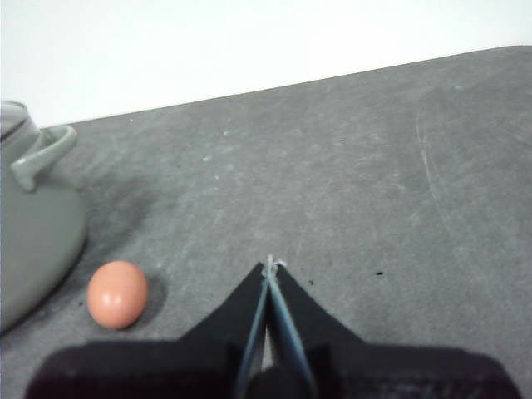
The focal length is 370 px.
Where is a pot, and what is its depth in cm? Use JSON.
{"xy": [33, 224], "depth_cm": 29.8}
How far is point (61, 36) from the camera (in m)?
0.700
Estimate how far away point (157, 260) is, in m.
0.349
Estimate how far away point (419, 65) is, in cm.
68.3
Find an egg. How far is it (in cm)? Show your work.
Location: (117, 293)
Edge pixels: (117, 260), (117, 328)
Apparent span = 328 - 260 = 68 px
Physical span ~ 5.2 cm
Depth = focal length * physical span / apparent span = 370 * 5.2 / 68 = 28.3 cm
